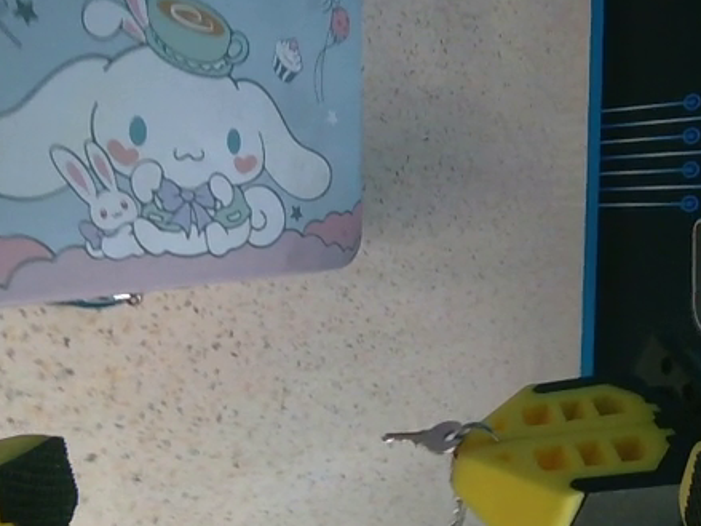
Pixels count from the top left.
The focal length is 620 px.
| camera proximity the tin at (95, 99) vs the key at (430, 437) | the tin |
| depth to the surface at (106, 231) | 17 centimetres |
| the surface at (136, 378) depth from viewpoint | 26 centimetres |
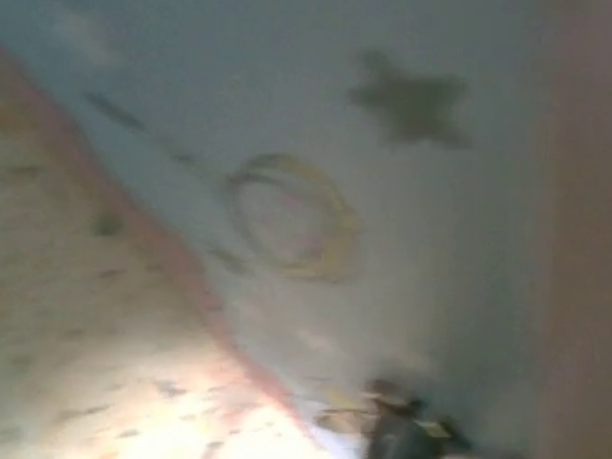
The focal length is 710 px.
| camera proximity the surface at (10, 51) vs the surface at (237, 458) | the surface at (10, 51) |
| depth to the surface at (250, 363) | 13 centimetres |
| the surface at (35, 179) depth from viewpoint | 8 centimetres |
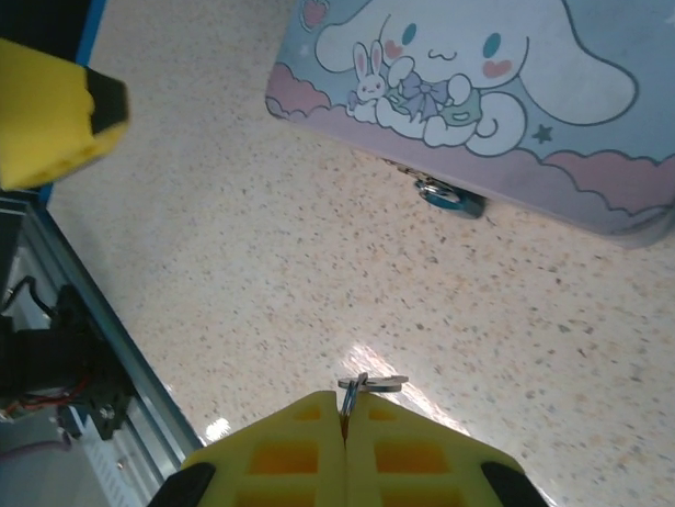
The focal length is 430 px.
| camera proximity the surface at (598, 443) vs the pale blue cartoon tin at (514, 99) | the pale blue cartoon tin at (514, 99) |
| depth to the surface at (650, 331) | 17 centimetres |
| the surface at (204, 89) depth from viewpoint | 38 centimetres |
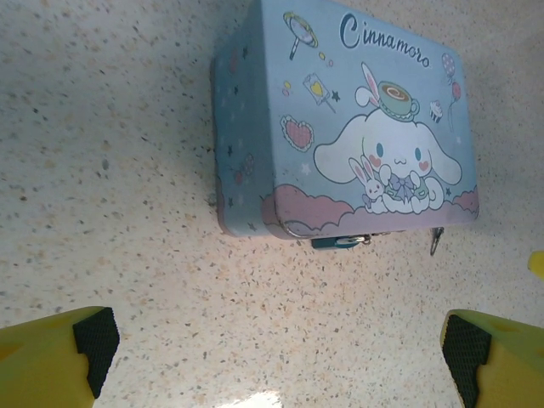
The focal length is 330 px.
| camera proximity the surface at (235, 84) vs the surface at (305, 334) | the surface at (235, 84) |
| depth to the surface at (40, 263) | 16 centimetres |
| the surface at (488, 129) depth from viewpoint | 41 centimetres |
